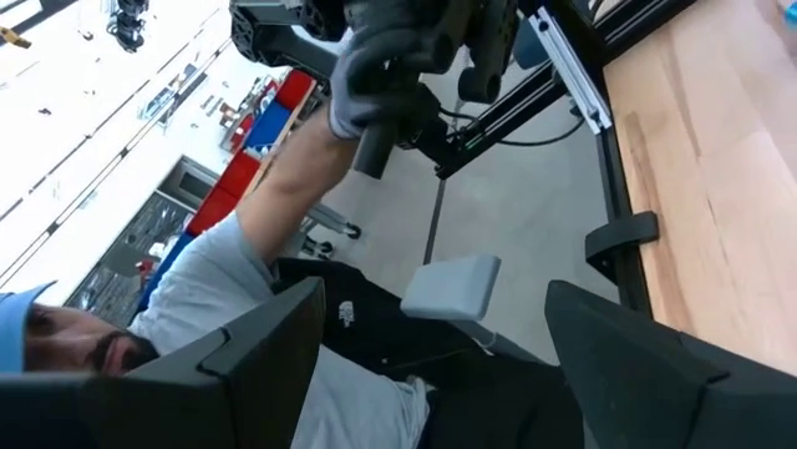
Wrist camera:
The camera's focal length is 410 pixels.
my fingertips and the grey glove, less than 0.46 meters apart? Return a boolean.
true
